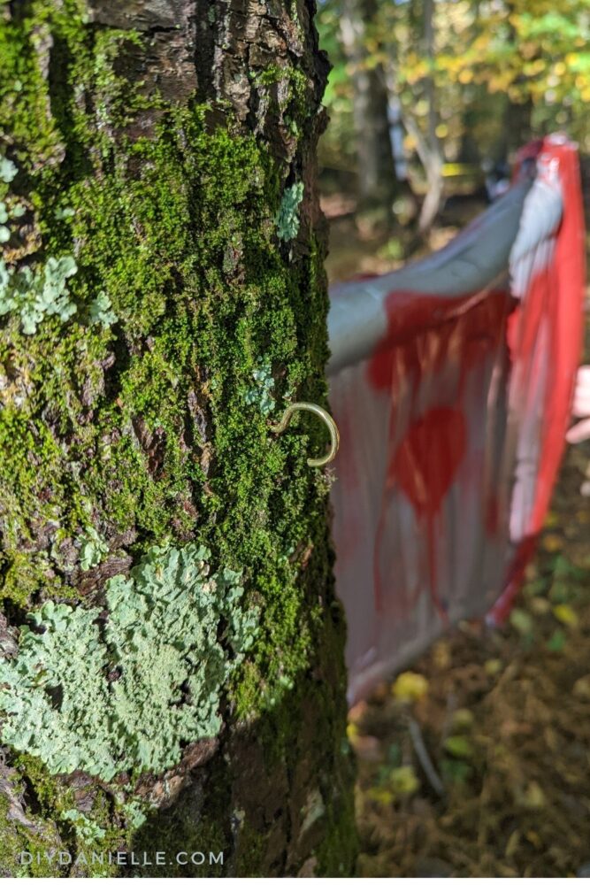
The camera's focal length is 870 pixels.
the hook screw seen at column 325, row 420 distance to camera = 32.0 centimeters
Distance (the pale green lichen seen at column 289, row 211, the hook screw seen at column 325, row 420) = 7.6 centimeters
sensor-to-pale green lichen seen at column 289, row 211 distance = 29.9 centimeters
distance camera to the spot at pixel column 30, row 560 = 28.3 centimeters
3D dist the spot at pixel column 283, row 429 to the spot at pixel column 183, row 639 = 8.2 centimeters
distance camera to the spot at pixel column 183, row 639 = 30.7 centimeters
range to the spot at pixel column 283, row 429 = 31.1 centimeters
